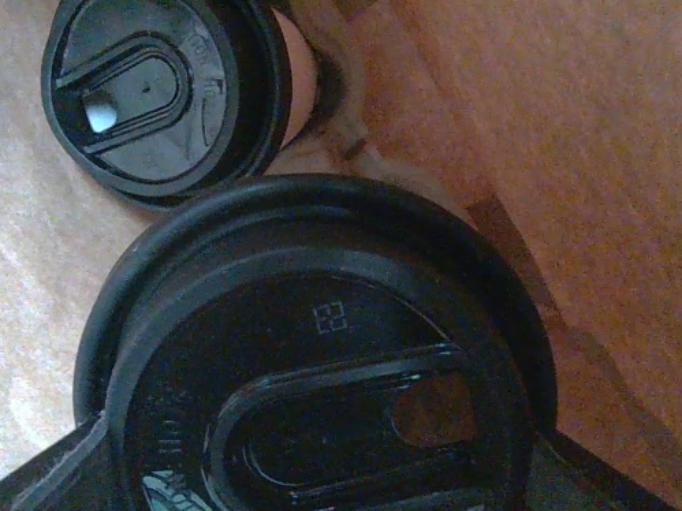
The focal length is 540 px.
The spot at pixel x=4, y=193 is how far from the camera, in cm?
Approximately 21.8 centimetres.
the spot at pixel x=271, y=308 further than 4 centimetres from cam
yes
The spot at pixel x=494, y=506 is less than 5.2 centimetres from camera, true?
no
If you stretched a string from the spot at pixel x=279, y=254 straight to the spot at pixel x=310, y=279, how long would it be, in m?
They're about 0.006 metres apart.
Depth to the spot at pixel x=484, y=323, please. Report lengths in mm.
Its depth is about 84 millimetres.
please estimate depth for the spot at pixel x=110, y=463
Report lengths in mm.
92 millimetres.
